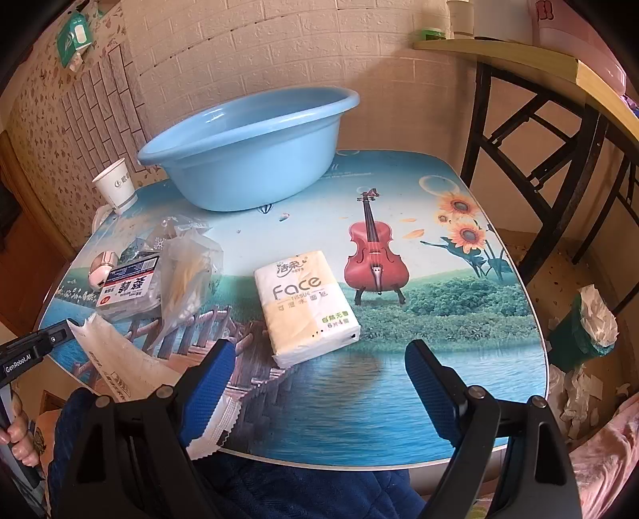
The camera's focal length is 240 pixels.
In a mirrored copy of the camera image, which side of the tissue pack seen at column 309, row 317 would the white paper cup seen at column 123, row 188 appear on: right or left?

Right

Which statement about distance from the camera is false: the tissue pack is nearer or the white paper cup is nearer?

The white paper cup is nearer

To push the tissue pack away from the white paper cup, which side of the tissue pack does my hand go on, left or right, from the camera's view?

Left

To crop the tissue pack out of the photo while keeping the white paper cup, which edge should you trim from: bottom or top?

Bottom

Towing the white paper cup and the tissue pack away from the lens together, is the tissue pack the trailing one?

Yes

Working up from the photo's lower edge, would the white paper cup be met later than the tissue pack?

Yes

